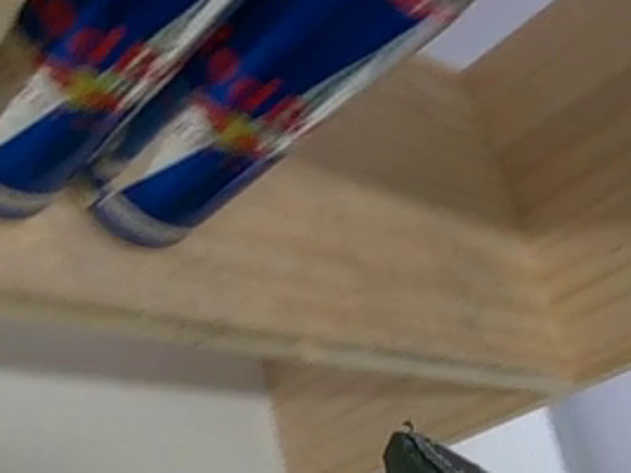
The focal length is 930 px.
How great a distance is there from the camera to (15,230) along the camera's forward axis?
28.7cm

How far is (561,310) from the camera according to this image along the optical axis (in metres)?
0.51

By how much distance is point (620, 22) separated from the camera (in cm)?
51.7

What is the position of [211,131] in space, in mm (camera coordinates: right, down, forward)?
(-32, -31, 281)

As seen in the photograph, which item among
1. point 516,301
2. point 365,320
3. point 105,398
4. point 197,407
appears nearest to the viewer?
point 365,320

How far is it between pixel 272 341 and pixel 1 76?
155 millimetres

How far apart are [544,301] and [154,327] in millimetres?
261

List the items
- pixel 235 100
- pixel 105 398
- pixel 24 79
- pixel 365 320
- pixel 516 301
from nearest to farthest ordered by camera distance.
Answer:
pixel 24 79 < pixel 235 100 < pixel 365 320 < pixel 516 301 < pixel 105 398

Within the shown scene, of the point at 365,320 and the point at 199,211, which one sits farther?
the point at 365,320

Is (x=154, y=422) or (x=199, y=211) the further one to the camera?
(x=154, y=422)

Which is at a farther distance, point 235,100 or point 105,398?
point 105,398

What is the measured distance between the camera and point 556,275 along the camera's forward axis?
51.3 centimetres

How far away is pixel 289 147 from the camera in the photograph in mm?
293

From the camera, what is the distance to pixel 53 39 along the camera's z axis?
0.23 m

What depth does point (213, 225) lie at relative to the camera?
0.36 metres

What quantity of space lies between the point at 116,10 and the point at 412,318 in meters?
0.23

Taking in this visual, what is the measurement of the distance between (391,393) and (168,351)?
14.5cm

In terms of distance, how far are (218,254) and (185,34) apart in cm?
12.7

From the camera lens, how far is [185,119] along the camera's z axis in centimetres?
28.1

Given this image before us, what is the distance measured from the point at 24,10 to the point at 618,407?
82.9 cm

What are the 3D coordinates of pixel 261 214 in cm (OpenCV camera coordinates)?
(-2.3, -0.9, 38.0)

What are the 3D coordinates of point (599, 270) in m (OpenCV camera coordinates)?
(0.141, 0.019, 0.498)

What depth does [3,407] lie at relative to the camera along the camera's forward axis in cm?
49.0
